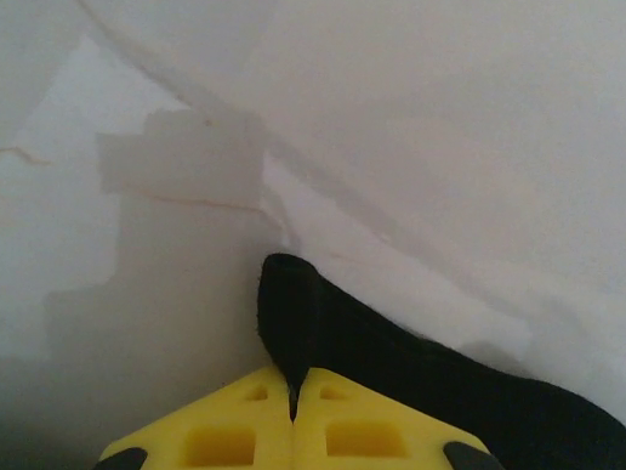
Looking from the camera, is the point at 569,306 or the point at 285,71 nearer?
the point at 285,71

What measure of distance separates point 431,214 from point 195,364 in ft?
0.19

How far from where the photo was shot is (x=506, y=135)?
0.10 meters

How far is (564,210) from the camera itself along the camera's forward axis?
110 millimetres

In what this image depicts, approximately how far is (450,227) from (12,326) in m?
0.09

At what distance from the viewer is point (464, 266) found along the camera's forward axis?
0.10m

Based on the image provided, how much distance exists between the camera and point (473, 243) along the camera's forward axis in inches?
4.15

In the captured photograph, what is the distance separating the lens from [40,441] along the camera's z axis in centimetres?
8.8

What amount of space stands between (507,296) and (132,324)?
8.0 centimetres

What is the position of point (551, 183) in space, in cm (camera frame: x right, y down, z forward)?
(5.3, -1.1, 10.8)

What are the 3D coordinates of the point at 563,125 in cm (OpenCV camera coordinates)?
(5.5, -2.4, 10.7)

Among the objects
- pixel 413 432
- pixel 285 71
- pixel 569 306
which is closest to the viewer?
pixel 413 432

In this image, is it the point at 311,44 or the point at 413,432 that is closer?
the point at 413,432

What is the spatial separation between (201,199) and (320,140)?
1.02 inches

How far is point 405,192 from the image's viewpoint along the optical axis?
100mm

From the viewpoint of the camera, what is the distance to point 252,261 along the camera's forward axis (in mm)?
94

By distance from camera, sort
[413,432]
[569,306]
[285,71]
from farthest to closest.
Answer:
[569,306], [285,71], [413,432]

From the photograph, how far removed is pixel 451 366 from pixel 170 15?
0.294 feet

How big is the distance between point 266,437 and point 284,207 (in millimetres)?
43

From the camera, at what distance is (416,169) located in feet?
0.33

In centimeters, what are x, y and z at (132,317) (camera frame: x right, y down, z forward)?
(-3.4, 1.6, 8.9)

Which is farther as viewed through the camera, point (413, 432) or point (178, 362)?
point (178, 362)

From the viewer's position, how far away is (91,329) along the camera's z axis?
0.09 m
